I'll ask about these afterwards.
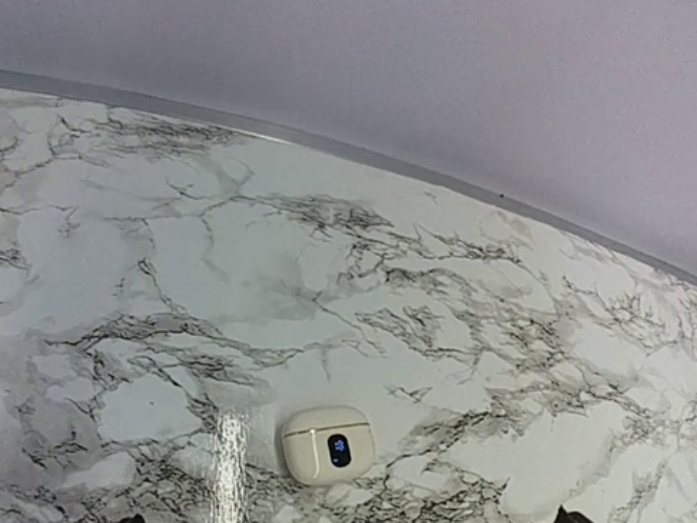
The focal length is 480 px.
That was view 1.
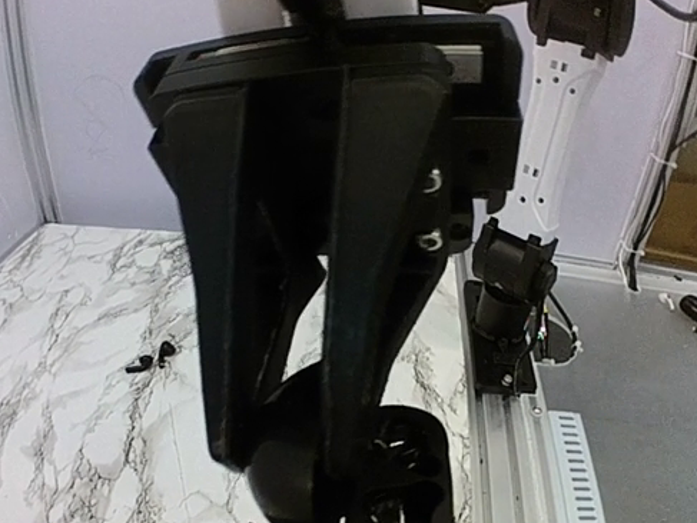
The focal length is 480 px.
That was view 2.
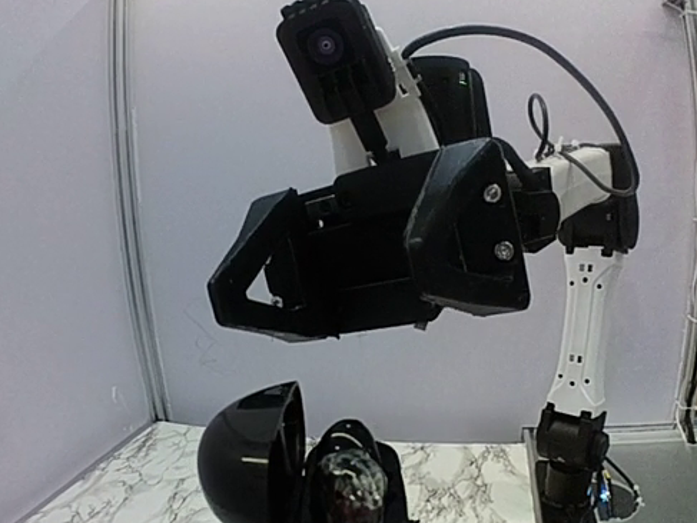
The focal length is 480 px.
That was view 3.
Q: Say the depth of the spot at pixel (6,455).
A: Approximately 56.2 centimetres
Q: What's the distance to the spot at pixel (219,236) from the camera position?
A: Approximately 85.7 centimetres
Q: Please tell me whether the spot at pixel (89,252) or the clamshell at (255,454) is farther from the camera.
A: The spot at pixel (89,252)
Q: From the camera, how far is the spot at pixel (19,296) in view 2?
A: Approximately 56.9 centimetres
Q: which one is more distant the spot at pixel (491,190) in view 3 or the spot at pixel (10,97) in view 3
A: The spot at pixel (10,97) in view 3
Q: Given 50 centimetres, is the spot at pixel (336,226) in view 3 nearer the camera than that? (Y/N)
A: Y
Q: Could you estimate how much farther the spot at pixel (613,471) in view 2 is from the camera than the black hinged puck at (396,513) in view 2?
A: Approximately 30.5 centimetres
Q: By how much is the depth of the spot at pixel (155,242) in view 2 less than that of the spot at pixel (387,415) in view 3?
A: 12.5 centimetres
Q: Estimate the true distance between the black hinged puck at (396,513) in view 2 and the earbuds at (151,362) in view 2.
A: Approximately 46.1 centimetres
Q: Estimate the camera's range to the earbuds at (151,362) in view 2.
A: Approximately 48.3 centimetres
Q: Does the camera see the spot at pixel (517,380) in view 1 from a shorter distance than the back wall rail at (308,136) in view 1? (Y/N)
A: Y
